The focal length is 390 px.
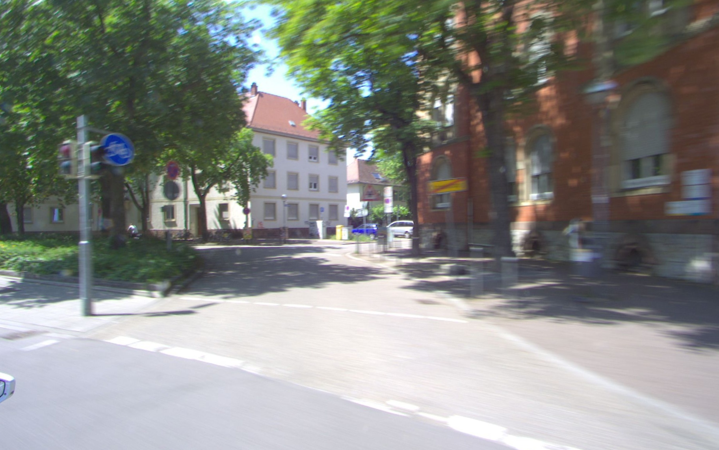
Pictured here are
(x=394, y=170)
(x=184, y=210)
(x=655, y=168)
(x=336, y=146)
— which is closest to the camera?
(x=655, y=168)

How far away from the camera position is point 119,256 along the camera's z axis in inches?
420

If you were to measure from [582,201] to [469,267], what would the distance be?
3.88 meters

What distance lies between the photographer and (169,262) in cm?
1084

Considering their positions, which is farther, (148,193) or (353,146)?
(148,193)

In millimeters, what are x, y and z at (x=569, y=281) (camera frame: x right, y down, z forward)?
(4895, 1274, 9024)

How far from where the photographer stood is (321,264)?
15225 millimetres

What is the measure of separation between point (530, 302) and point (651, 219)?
15.8 ft

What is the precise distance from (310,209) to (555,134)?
30824 mm

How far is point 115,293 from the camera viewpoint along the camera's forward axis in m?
9.05

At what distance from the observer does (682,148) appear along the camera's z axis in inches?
339

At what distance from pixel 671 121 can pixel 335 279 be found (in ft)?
29.2

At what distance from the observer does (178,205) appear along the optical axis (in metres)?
40.0

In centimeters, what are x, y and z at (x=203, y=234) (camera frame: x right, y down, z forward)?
(-1396, 77, 3448)

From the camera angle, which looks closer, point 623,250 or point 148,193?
point 623,250

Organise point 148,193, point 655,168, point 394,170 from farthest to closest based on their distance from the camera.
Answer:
1. point 394,170
2. point 148,193
3. point 655,168

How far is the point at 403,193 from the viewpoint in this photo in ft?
158

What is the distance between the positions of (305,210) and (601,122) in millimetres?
35536

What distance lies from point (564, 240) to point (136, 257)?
13515 millimetres

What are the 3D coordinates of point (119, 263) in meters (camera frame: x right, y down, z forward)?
(-6.31, 0.97, 10.11)

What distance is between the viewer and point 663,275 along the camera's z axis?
903cm

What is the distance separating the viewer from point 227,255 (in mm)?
19810

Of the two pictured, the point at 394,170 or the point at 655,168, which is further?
the point at 394,170
